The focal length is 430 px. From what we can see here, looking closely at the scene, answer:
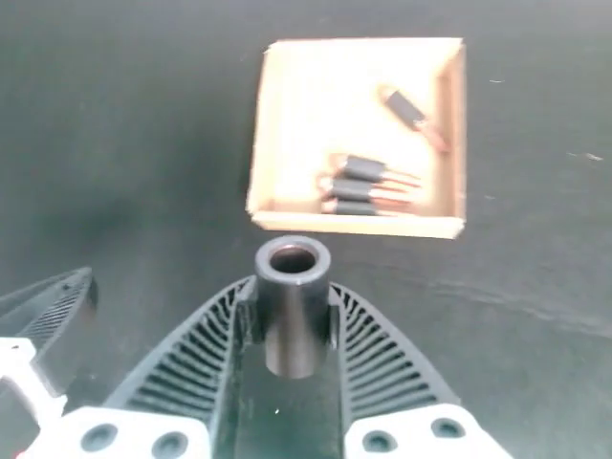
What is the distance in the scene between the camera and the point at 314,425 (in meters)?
0.327

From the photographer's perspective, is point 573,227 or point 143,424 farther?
point 573,227

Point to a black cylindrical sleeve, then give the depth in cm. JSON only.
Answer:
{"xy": [294, 330], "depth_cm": 12.3}

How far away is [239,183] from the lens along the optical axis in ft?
1.292

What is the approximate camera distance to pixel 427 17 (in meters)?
0.398

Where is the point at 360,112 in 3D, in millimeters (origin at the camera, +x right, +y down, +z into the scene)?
(51, -97, 378)

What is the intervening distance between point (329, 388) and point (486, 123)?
0.248 meters

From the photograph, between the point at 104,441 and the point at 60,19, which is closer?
the point at 104,441

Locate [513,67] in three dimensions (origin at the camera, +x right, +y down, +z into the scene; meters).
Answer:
(0.179, -0.132, 0.369)

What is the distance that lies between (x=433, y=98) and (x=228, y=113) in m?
0.186

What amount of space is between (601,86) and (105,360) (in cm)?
46.5

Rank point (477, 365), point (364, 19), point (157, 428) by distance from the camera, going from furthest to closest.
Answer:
1. point (364, 19)
2. point (477, 365)
3. point (157, 428)

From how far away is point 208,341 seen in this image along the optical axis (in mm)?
106

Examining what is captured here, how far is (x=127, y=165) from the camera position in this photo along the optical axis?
419 millimetres

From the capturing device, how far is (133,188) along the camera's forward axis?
41.1cm

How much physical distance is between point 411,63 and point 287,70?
0.364 feet

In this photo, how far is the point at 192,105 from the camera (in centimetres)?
41.8

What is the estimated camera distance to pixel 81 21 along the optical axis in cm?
47.2
